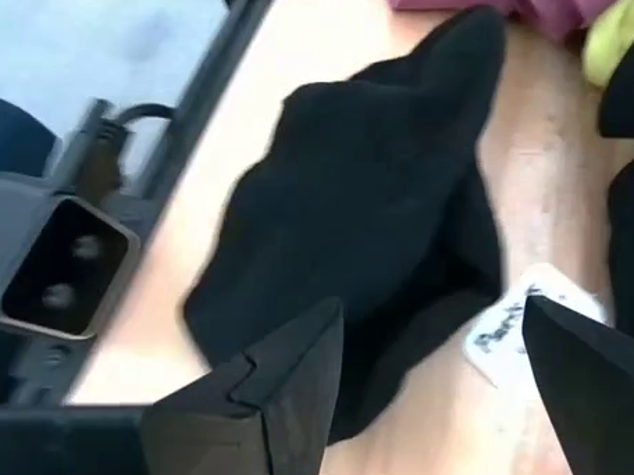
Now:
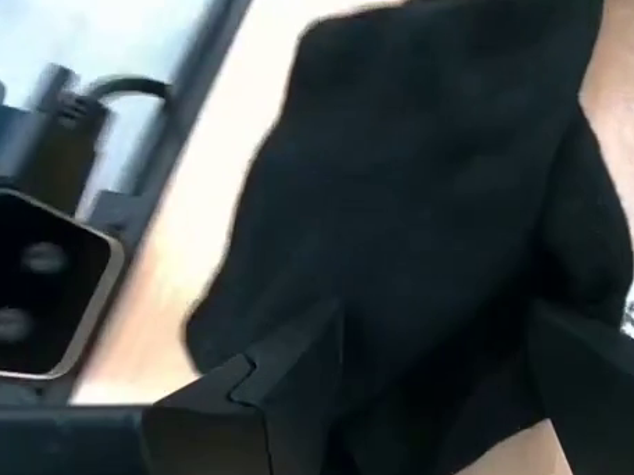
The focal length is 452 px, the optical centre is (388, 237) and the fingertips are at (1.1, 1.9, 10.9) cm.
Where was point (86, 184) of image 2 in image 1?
[114, 189]
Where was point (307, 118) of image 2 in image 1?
[288, 156]
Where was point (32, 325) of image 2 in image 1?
[74, 297]
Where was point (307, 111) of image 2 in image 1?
[288, 152]
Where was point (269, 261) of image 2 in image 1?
[253, 257]
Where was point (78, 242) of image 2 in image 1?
[111, 235]
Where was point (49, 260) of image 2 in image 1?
[90, 248]
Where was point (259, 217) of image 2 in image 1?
[243, 224]
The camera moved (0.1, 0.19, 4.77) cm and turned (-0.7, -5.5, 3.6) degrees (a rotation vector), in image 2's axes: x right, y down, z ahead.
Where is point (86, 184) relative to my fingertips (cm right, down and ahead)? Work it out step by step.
Match in image 1: (114, 189)
Lens distortion: small
With the camera's turn undone = (114, 189) rotated by (0.7, 5.5, -3.6) degrees = (167, 201)
Shift in x = 167 - 86 = 81 px
Pixels from centre = 167 - 388 = -221 px
Depth = (focal length × move right - pixels from centre × move ahead) / shift = (452 × 0.1 - (-221) × 4.77) / 81 = (45.2 - (-1054.17)) / 81 = 1099.37 / 81 = 13.6 cm
Right of the camera = (x - centre x) × depth / focal length = (86 - 388) × 13.6 / 452 = -9.1 cm
Down from the camera = (y - centre y) × depth / focal length = (184 - 237) × 13.6 / 452 = -1.6 cm
From the fingertips = (right, down, depth) - fingertips = (-9.1, -1.6, 13.6) - (1.1, 1.9, 10.9) = (-10.2, -3.5, 2.7) cm
Between the fingers? no
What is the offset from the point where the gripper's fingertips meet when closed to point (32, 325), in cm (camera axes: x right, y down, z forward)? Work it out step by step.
Match in image 1: (74, 297)
Lens distortion: small
With the camera's turn undone = (74, 297) rotated by (0.7, 5.5, -3.6) degrees = (139, 305)
Shift in x = 139 - 32 = 107 px
Pixels from centre = 139 - 388 = -249 px
Depth = (focal length × move right - pixels from centre × move ahead) / shift = (452 × 0.1 - (-249) × 4.77) / 107 = (45.2 - (-1187.73)) / 107 = 1232.93 / 107 = 11.5 cm
Right of the camera ≈ -9.2 cm
Down from the camera ≈ 2.3 cm
From the fingertips = (right, down, depth) - fingertips = (-9.2, 2.3, 11.5) - (1.1, 1.9, 10.9) = (-10.3, 0.4, 0.6) cm
Between the fingers? no
